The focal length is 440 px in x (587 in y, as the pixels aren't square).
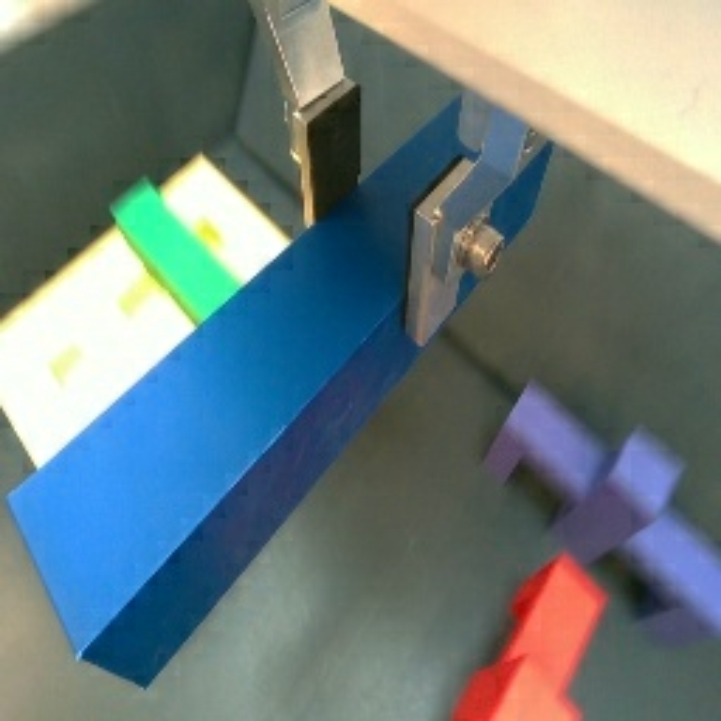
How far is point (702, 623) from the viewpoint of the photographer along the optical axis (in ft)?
0.89

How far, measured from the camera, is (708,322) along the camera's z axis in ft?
1.01

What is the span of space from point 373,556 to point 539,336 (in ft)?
0.64

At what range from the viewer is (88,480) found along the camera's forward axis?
102mm

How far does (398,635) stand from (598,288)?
25.1 cm

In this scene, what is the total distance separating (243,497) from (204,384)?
2.5cm

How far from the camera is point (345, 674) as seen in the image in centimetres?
30.6

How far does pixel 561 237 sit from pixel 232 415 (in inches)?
12.72

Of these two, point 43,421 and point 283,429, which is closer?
point 283,429

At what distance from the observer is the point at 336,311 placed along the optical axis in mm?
127

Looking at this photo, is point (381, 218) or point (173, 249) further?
point (173, 249)

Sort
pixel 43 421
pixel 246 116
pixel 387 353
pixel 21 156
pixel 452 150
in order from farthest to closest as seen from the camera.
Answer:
pixel 246 116 → pixel 21 156 → pixel 43 421 → pixel 452 150 → pixel 387 353

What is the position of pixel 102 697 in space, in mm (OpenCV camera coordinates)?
(-171, 173, 298)

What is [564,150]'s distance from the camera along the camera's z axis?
1.117 feet

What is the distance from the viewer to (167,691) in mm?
300

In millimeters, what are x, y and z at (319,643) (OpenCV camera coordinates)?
(-24, 153, 313)

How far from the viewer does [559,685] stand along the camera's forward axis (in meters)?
0.25

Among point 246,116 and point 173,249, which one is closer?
point 173,249

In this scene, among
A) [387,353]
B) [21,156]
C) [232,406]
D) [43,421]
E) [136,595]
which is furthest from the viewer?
[21,156]

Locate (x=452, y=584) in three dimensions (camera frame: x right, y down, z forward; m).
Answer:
(0.075, 0.127, 0.331)

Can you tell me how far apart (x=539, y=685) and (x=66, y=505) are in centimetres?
22.0

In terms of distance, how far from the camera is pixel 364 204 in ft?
0.49

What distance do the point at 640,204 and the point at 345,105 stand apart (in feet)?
0.93
